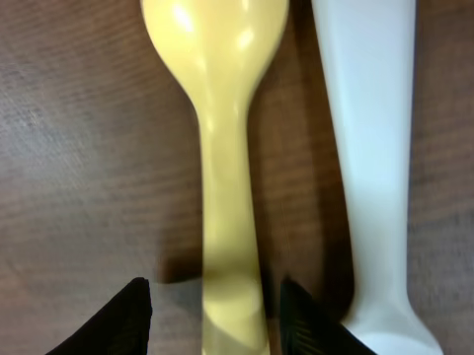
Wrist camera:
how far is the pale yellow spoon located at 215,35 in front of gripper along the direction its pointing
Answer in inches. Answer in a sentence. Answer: Looking down the gripper's axis, the fingertips are behind the pale yellow spoon located at 215,35 by 0.4 in.
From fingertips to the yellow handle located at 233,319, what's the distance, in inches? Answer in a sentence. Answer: The yellow handle located at 233,319 sits 0.4 in from the gripper's fingertips.
